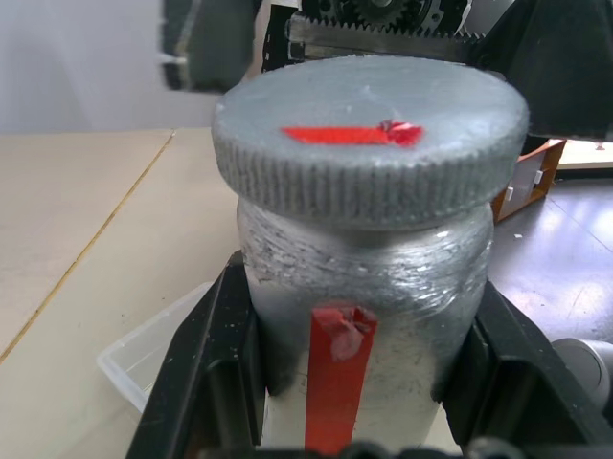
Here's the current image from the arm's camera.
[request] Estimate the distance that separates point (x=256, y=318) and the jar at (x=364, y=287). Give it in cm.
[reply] 2.3
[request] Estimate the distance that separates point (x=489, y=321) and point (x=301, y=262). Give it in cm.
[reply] 3.6
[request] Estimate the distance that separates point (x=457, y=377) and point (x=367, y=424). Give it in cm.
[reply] 1.9
